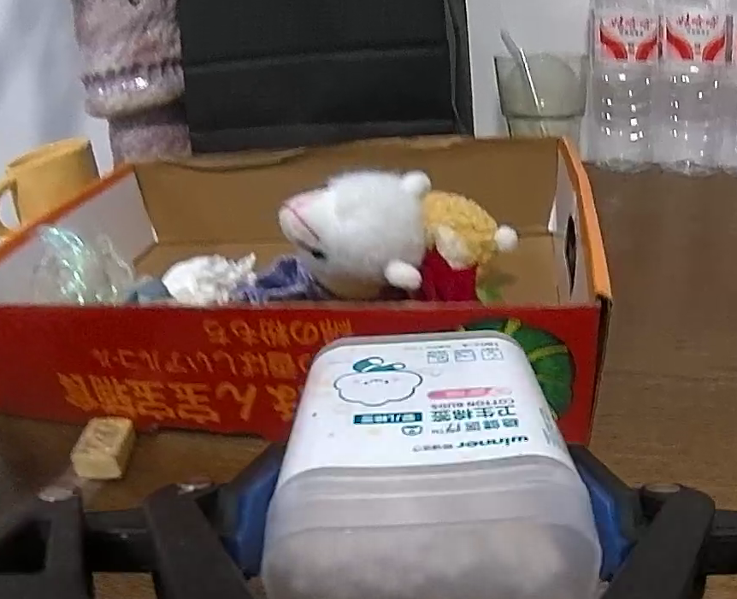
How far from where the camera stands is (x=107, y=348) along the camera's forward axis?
259mm

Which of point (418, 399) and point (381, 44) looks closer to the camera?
point (418, 399)

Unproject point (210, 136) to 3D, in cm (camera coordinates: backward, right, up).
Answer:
(-58.3, -15.3, 15.5)

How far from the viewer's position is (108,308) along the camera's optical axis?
0.25m

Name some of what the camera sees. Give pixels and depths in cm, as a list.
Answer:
- orange box (257, 364): 24.5 cm
- cotton-bud box (428, 458): 10.1 cm

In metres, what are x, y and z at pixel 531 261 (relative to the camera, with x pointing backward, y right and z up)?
(-0.398, 0.104, 0.025)

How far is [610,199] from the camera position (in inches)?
19.29

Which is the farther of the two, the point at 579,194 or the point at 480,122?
the point at 480,122

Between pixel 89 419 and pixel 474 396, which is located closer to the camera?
pixel 474 396

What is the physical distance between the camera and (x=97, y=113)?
23.67 inches

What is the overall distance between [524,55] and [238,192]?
12.00 inches

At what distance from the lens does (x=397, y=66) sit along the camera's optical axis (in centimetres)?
50.3

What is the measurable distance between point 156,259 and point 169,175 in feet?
0.21

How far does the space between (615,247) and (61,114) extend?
72.6 centimetres

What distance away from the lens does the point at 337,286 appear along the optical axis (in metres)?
0.29

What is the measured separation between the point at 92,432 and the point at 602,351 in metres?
0.22

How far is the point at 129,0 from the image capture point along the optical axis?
543mm

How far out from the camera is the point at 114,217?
45.2 cm
